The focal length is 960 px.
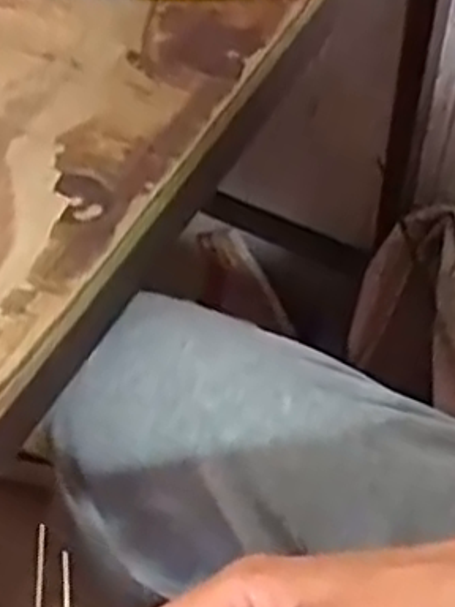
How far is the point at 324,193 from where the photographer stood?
1.045m

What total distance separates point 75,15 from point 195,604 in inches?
13.47

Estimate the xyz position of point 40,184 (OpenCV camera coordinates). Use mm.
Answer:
(-93, -59, 473)

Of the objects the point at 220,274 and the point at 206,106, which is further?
the point at 220,274

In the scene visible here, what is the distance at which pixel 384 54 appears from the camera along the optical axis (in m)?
0.829

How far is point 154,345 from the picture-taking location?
46.4cm

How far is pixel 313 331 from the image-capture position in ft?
4.072

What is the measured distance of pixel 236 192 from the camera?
1.123 meters

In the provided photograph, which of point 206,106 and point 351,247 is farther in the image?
point 351,247

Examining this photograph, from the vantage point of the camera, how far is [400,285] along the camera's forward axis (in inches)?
39.71

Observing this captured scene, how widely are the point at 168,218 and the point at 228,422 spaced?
727 mm

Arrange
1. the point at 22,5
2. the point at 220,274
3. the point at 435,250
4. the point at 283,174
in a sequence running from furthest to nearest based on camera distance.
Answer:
the point at 220,274, the point at 283,174, the point at 435,250, the point at 22,5

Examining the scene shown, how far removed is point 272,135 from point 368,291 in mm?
192

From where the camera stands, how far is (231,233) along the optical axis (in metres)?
1.192

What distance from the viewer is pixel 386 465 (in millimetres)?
465

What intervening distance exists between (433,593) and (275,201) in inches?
32.30

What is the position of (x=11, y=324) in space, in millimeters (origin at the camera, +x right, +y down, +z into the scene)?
(-97, 10, 429)

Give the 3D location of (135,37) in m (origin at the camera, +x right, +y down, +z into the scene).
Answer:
(-0.050, -0.142, 0.520)

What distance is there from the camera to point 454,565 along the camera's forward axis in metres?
0.314

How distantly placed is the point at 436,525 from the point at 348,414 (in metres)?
0.066

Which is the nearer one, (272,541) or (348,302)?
(272,541)

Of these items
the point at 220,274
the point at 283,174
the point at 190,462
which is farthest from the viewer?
the point at 220,274

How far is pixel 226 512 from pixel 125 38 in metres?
0.256
